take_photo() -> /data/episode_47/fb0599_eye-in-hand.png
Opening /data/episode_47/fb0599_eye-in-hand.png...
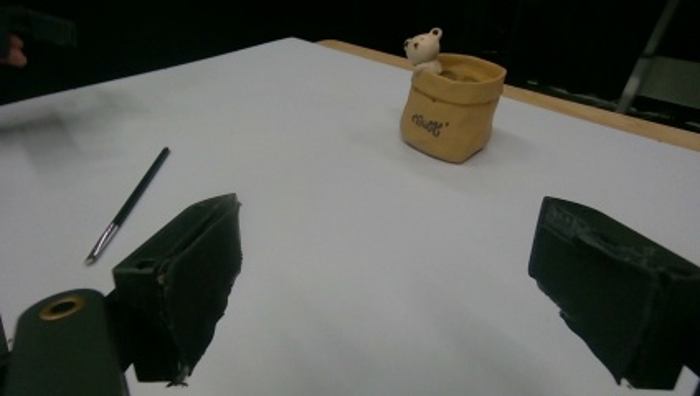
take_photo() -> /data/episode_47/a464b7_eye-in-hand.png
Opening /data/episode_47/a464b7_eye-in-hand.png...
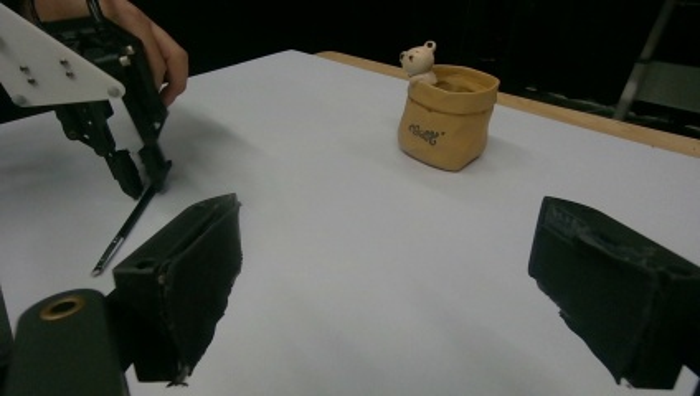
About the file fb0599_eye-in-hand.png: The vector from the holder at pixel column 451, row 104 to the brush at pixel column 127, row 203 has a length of 10.8 inches.
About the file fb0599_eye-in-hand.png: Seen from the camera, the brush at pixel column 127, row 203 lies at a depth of 11.2 inches.
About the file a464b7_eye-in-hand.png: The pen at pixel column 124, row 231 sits 10.9 inches from the camera.
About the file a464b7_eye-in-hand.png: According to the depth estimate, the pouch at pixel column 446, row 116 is 12.0 inches from the camera.
